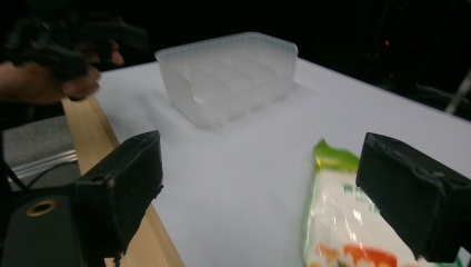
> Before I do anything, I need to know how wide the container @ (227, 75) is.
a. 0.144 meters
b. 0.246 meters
b.
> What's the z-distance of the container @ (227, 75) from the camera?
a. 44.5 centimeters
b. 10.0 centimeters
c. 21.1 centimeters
a.
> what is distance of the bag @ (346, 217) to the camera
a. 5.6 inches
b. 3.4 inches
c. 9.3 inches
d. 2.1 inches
c.
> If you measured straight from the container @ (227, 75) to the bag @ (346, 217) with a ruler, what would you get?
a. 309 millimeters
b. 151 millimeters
a.
